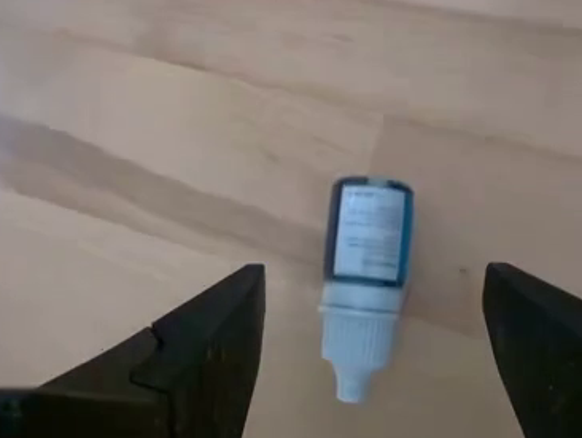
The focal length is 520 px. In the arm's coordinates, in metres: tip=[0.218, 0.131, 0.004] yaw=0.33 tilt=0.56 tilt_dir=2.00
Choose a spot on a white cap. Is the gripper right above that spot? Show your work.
White cap: at (358, 340)
Where the gripper would land: (359, 286)
Gap right in the picture ≈ -0.001 m
Gap up in the picture ≈ -0.011 m
Picture right, in the arm's axes = (cos(yaw), sin(yaw)) = (cos(0.33), sin(0.33)) = (0.946, 0.324)
Picture up, in the arm's axes = (-sin(yaw), cos(yaw)) = (-0.324, 0.946)
Move = gap right · picture right + gap up · picture up = -0.001 · (0.946, 0.324) + (-0.011) · (-0.324, 0.946) = (0.003, -0.011) m
Goal = tip + move = (0.218, 0.131) + (0.003, -0.011) = (0.221, 0.120) m
Distance to move = √(0.003² + (-0.011)²) = 0.011 m
Lined up (within 0.02 m)? 0.011 < 0.02, so yes
